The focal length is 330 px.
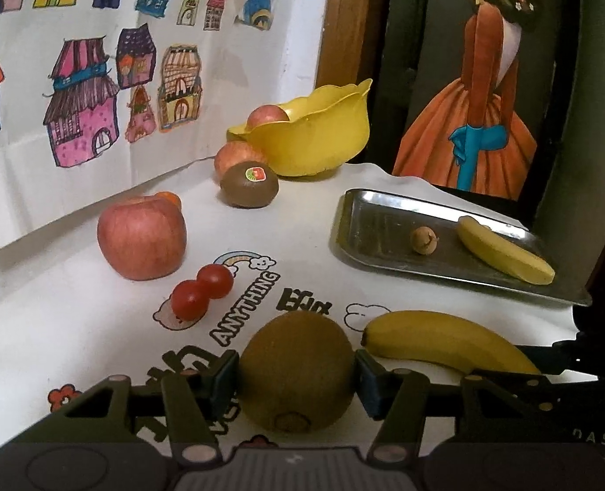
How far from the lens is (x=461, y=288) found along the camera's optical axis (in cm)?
28.2

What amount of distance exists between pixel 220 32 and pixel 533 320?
0.499 meters

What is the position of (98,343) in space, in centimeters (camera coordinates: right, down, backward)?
(-12.7, 5.7, -16.6)

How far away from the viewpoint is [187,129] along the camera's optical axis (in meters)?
0.370

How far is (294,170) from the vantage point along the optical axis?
17.59 inches

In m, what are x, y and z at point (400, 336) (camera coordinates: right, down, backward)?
(0.060, 0.054, -0.186)

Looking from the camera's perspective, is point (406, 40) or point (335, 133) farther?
point (406, 40)

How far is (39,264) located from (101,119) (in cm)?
13.7

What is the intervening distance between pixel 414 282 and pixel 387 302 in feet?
0.158

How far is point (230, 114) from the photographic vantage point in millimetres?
457

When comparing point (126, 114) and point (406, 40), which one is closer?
point (126, 114)

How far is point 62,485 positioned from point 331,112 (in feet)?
1.340

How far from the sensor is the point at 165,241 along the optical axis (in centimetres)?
21.2

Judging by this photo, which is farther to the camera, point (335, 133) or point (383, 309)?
point (335, 133)

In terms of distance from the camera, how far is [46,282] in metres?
0.200

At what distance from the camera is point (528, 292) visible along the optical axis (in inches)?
10.29

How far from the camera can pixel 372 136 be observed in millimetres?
827

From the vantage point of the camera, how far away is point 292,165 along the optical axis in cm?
43.7

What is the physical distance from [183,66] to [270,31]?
0.816 ft

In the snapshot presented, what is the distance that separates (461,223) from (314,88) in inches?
15.89

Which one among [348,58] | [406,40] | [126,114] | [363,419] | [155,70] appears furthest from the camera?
[406,40]

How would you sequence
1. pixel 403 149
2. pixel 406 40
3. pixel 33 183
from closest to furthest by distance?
pixel 33 183 < pixel 406 40 < pixel 403 149

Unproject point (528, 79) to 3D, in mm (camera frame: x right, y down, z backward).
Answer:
(764, -592, -800)
